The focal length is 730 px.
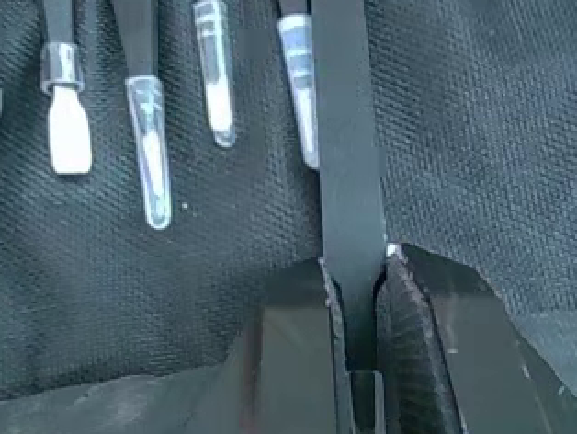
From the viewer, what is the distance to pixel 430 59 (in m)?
0.127

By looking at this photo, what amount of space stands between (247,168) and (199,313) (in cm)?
2.5

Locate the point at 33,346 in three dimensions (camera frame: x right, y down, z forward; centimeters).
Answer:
(-3.9, 2.0, 11.1)

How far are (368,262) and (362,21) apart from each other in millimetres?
48

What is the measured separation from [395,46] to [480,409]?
79mm

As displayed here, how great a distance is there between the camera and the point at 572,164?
0.121 meters

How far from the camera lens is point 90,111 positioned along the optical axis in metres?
0.122

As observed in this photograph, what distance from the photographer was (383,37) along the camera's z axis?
12.8 cm

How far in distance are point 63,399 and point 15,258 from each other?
0.078ft

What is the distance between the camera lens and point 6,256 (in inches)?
4.54

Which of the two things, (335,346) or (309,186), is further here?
(309,186)

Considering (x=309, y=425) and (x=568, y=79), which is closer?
(x=309, y=425)

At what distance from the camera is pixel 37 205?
4.63 inches

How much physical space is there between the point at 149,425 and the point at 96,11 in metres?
0.072

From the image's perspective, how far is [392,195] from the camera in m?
0.119

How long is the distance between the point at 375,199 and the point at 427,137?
0.018 meters

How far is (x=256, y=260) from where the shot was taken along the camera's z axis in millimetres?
116

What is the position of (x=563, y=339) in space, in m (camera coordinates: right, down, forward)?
(0.043, 0.019, 0.113)

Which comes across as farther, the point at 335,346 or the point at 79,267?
the point at 79,267

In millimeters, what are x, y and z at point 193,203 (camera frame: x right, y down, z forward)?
(-15, -2, 118)

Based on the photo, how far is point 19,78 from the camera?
123 millimetres
